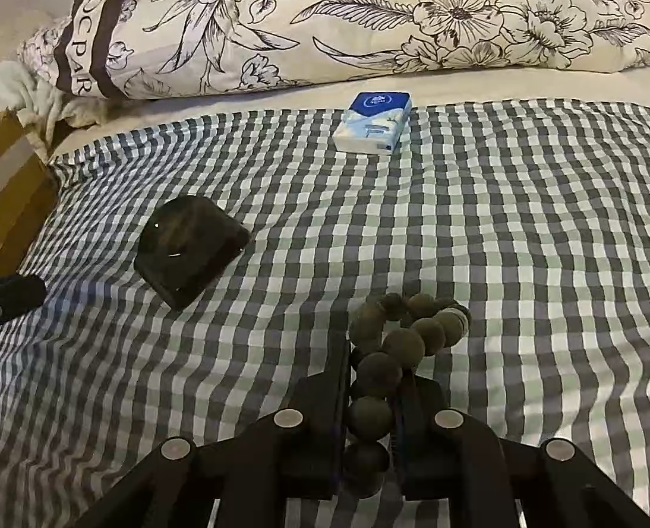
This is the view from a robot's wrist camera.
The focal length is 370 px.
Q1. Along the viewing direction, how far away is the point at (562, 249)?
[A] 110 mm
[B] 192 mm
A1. B

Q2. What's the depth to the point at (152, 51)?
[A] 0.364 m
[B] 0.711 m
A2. A

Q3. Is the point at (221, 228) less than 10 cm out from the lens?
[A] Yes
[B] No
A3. B

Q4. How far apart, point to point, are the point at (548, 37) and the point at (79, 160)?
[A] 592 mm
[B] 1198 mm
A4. A

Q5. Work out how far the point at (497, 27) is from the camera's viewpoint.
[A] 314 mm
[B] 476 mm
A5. A

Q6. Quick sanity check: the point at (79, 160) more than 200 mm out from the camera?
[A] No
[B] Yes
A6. B

